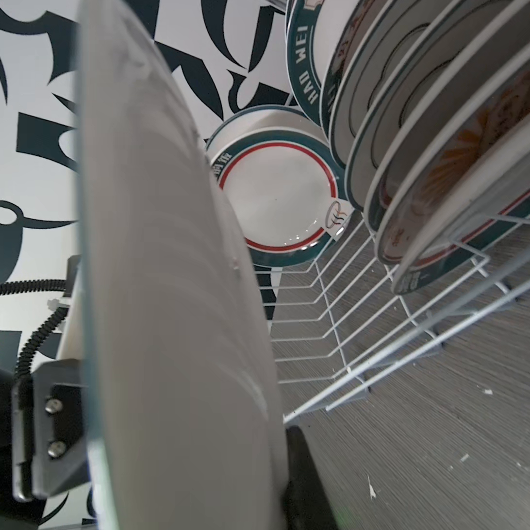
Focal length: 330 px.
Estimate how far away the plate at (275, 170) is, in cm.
43.1
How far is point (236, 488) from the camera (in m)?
0.07
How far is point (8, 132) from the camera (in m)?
0.51
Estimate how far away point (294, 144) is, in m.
0.39
